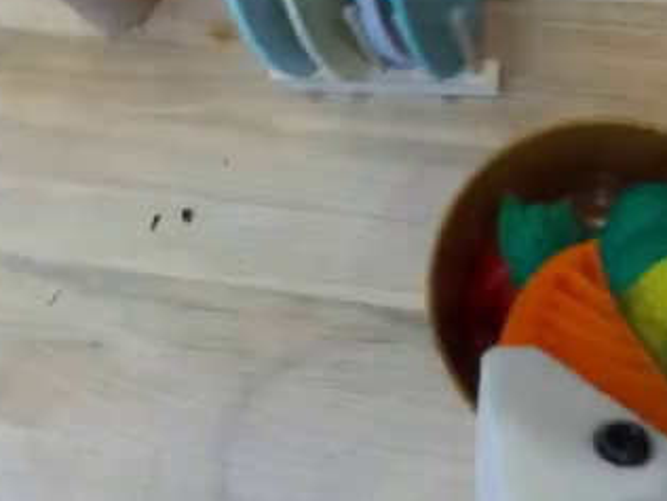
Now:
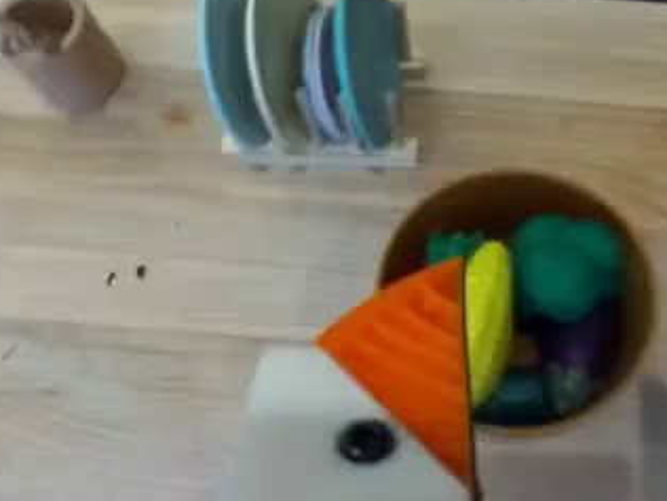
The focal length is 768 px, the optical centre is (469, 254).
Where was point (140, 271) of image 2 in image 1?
[186, 215]
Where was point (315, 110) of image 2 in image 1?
[369, 32]
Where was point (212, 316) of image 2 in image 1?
[260, 269]
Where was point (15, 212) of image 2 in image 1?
[57, 143]
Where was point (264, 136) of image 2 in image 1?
[310, 65]
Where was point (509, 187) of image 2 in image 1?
[604, 138]
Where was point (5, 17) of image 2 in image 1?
out of view
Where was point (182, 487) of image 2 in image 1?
[227, 460]
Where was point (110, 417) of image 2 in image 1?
[154, 378]
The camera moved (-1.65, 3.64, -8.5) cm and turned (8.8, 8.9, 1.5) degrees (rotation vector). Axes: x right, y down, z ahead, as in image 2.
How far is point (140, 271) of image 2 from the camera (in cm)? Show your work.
Same point in image 1: (186, 215)
Lens distortion: small
With the camera's turn undone = (186, 215) rotated by (-8.8, -8.9, -1.5) degrees = (40, 345)
Disparity in x = 40 - 140 = -100 px
Pixels from centre = 40 - 469 = -429 px
Depth = (focal length * move right - pixels from centre * move ahead) / disparity = (768 * (-1.65) - (-429) * (-8.5)) / (-100) = (-1267.2 - 3646.5) / (-100) = -4913.7 / (-100) = 49.1 cm
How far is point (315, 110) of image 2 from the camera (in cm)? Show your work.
Same point in image 1: (369, 32)
Lens distortion: small
With the camera's turn undone = (369, 32) rotated by (-8.8, -8.9, -1.5) degrees = (245, 155)
Disparity in x = 245 - 315 = -70 px
Pixels from centre = 245 - 469 = -224 px
Depth = (focal length * move right - pixels from centre * move ahead) / disparity = (768 * (-1.65) - (-224) * (-8.5)) / (-70) = (-1267.2 - 1904) / (-70) = -3171.2 / (-70) = 45.3 cm
